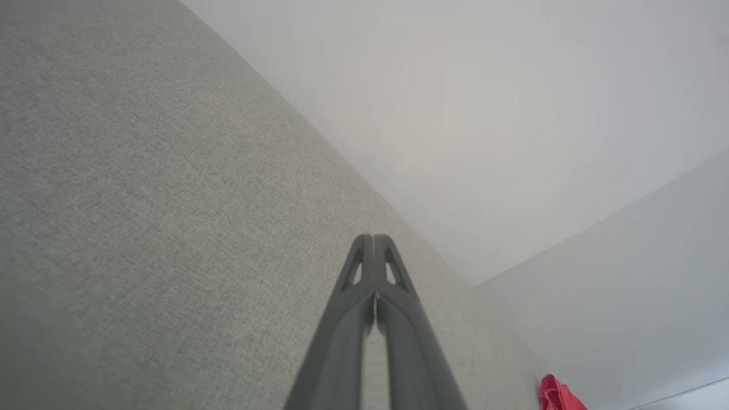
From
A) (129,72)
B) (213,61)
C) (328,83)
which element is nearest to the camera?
(129,72)

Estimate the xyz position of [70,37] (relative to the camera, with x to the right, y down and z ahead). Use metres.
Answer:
(-0.233, -0.133, 0.237)

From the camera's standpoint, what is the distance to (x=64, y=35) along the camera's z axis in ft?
0.768

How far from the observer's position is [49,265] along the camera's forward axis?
14.9 centimetres

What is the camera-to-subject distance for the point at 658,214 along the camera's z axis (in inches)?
26.64

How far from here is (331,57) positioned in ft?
2.131

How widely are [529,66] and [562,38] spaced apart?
0.072 meters

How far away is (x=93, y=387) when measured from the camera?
140mm

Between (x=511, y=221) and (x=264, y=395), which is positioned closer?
(x=264, y=395)

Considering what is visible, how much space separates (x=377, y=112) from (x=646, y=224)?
0.691 metres

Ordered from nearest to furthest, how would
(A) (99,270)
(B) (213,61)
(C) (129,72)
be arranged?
(A) (99,270) → (C) (129,72) → (B) (213,61)

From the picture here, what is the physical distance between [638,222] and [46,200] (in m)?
0.989

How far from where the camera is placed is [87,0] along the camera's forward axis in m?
0.282

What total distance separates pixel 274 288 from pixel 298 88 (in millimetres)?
567

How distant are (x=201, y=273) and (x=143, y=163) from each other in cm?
8.8

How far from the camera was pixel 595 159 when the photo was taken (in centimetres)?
65.3

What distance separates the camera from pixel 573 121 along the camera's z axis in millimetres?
623

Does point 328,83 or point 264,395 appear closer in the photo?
point 264,395

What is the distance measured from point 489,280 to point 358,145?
0.526 m

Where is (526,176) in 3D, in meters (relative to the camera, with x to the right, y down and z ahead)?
(0.374, -0.066, 0.701)

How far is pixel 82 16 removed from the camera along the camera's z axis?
0.863 feet

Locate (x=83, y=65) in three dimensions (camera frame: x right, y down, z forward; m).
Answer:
(-0.212, -0.105, 0.228)

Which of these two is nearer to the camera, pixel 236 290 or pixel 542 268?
pixel 236 290
